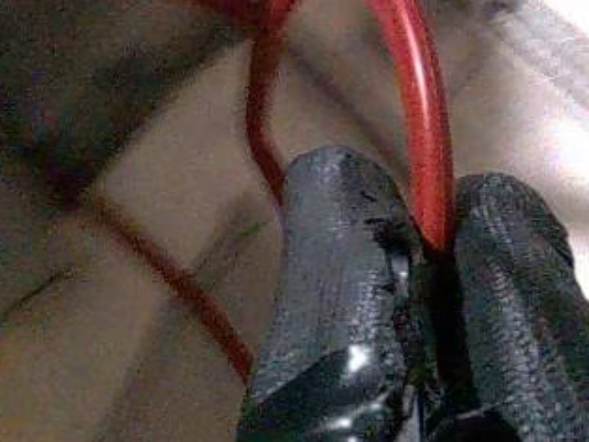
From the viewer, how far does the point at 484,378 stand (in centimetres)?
6.5

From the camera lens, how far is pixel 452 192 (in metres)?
0.084

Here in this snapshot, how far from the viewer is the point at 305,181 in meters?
0.085

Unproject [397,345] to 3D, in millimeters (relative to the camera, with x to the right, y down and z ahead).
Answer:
(9, 10, 63)

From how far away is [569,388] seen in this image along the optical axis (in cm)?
6.1

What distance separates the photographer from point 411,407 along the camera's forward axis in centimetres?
6.2

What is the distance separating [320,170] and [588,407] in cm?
3.8

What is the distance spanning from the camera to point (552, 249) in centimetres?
7.7

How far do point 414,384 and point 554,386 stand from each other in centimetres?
1.1

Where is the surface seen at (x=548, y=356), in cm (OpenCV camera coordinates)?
(2.1, 1.1, 6.3)

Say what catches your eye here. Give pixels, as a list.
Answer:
- red hanger [409, 34]

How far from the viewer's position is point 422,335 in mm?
67

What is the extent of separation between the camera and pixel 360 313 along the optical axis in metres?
0.065
